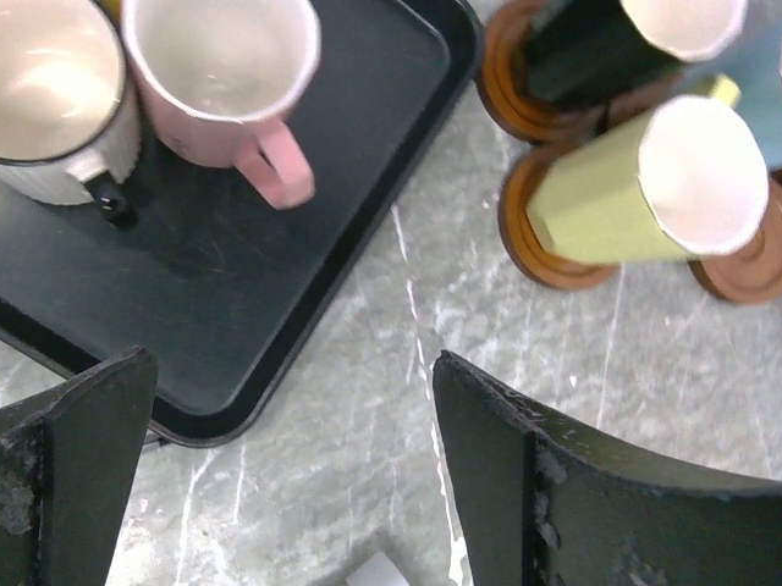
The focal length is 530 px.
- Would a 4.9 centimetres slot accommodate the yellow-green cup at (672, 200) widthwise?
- Nope.
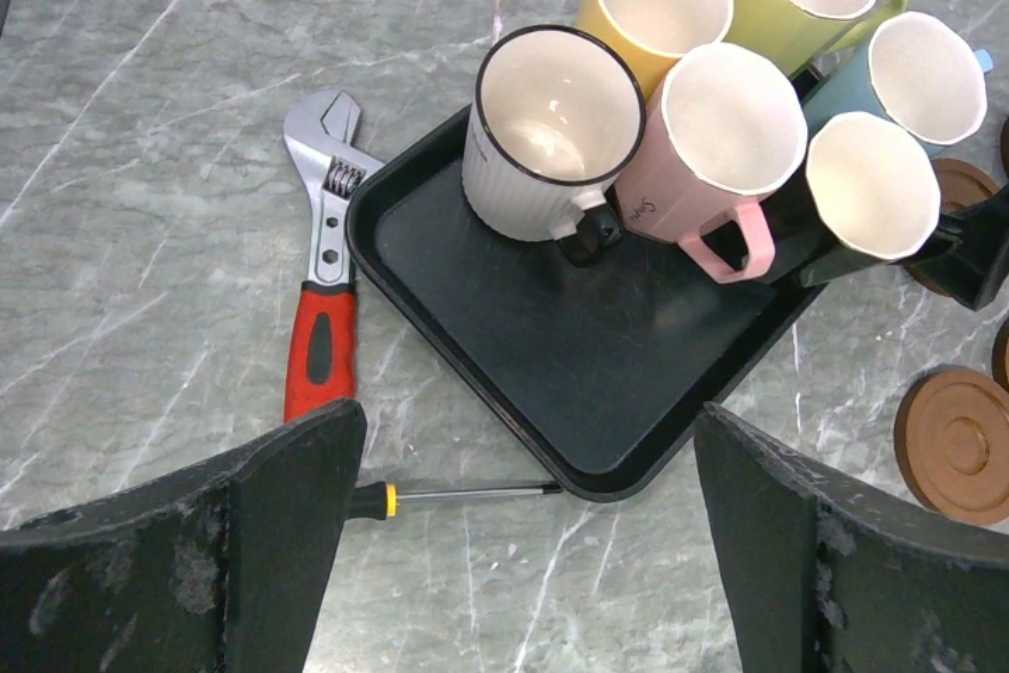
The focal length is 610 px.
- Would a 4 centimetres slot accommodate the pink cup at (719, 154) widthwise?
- Nope.
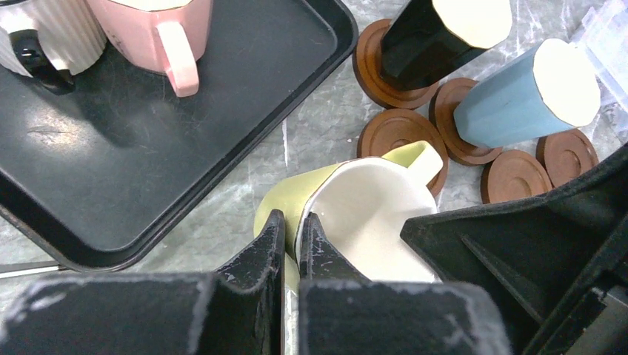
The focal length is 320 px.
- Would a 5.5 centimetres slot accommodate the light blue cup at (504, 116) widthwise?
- Nope.
